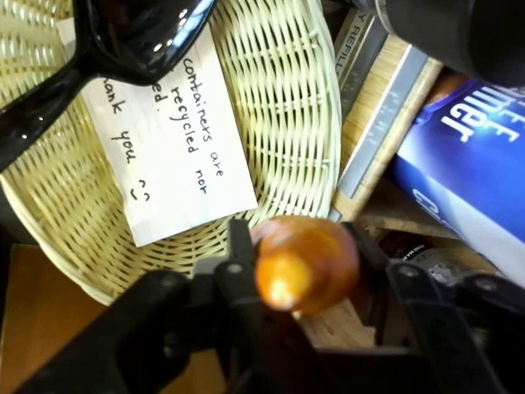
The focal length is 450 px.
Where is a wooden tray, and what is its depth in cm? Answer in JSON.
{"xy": [371, 97], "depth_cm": 24.8}
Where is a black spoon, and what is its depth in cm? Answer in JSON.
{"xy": [36, 112], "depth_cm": 19.6}
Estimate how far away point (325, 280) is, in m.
0.12
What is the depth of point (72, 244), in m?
0.25
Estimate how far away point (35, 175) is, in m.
0.24
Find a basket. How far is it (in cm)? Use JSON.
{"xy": [292, 106], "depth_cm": 24.5}
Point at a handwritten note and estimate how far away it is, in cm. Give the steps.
Location: (191, 204)
Endpoints: (107, 157), (233, 115)
Apparent size = sqrt((233 - 107)^2 + (157 - 115)^2) = 133 px
True size: about 8.0 cm
Depth = focal length * true size / apparent size = 450 * 8.0 / 133 = 27.1 cm
